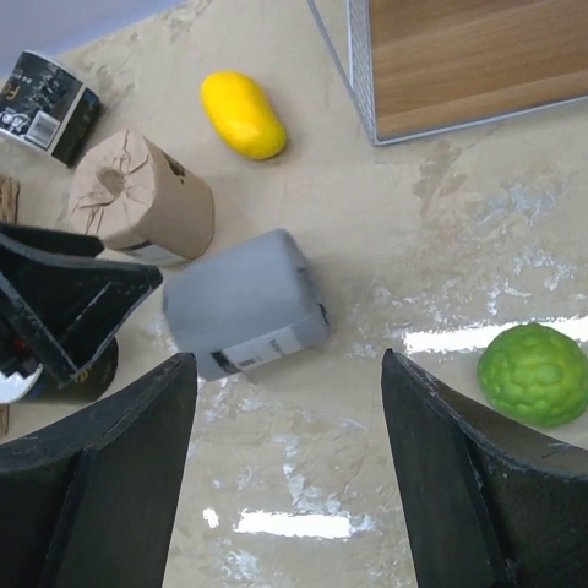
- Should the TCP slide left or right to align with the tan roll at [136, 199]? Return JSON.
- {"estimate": "left"}
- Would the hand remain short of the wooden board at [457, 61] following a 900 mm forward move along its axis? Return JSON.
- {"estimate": false}
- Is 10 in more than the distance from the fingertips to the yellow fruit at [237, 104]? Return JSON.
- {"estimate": false}
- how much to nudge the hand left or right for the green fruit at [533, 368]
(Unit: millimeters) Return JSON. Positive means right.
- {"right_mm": 163}
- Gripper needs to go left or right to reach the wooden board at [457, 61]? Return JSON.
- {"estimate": "right"}
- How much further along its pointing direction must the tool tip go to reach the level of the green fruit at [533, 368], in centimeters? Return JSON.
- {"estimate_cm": 8.9}
